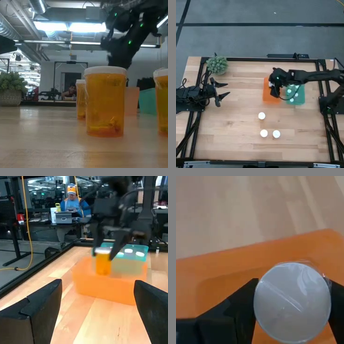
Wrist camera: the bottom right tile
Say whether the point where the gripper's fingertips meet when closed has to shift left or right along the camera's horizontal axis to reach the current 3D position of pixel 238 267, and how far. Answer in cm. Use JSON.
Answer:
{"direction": "left", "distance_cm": 5.1}

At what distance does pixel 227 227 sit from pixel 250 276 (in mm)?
80

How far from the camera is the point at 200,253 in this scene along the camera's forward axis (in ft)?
0.704

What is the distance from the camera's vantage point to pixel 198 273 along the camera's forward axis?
0.207m

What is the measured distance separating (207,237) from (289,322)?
176 millimetres

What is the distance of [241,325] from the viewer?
0.067 meters

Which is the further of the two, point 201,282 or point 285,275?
point 201,282

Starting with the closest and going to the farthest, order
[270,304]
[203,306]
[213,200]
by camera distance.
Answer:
[270,304]
[203,306]
[213,200]

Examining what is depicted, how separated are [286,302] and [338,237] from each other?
0.174 m

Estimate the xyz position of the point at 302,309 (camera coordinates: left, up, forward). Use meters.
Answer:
(-0.024, -0.027, 0.082)

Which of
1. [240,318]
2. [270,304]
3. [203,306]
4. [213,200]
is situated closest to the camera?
[240,318]

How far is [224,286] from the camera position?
20.2cm

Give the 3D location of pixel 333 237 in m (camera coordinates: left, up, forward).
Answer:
(-0.109, 0.034, 0.214)

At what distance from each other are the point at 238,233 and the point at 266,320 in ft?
0.511

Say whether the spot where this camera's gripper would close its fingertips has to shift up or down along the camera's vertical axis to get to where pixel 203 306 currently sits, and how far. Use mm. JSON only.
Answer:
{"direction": "down", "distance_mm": 39}

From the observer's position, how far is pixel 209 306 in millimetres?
197

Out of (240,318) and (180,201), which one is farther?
(180,201)

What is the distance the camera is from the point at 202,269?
20.8 centimetres

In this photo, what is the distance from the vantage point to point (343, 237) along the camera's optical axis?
213mm

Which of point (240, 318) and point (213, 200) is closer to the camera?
point (240, 318)

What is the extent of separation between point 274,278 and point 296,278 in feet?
0.042

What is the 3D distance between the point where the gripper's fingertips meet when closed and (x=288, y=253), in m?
0.106

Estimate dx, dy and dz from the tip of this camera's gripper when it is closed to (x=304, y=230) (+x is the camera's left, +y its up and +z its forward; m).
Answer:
(-0.044, 0.062, 0.111)

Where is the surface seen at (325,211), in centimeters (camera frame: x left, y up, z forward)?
(-10.1, 7.5, 22.5)

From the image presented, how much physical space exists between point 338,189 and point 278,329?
0.806 ft

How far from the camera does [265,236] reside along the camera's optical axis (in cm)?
21.7

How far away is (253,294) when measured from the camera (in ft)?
0.280
